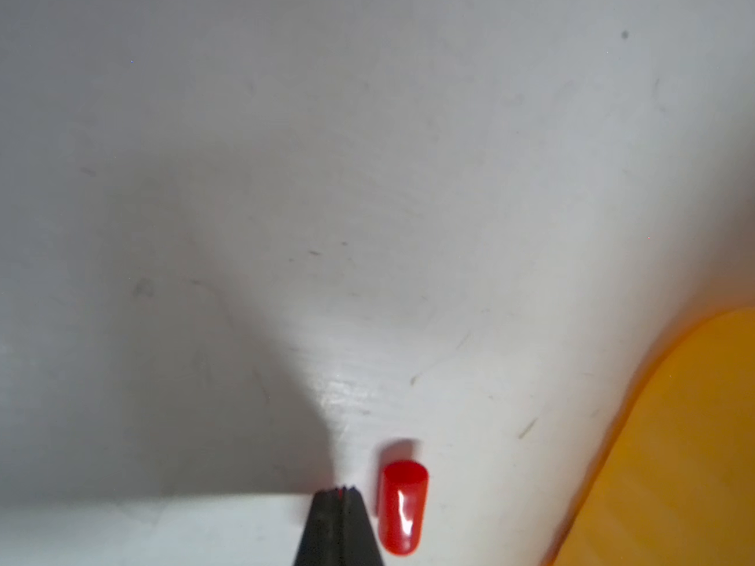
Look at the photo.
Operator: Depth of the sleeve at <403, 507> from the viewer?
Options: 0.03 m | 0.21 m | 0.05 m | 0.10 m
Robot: 0.10 m
